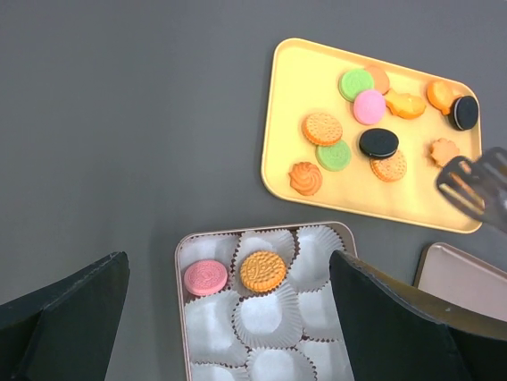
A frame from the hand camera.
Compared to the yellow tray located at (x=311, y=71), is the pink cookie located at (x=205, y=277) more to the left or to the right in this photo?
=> left
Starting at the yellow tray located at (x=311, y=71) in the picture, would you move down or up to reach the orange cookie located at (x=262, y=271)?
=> down
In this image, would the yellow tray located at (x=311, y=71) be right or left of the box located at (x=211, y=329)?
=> right
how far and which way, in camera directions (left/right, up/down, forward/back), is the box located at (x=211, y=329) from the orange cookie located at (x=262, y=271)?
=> left: 0.053 meters, down: 0.060 meters and back: 0.003 meters
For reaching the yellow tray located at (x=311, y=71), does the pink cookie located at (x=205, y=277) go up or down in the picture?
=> up
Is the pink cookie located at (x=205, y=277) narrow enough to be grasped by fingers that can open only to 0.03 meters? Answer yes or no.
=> no
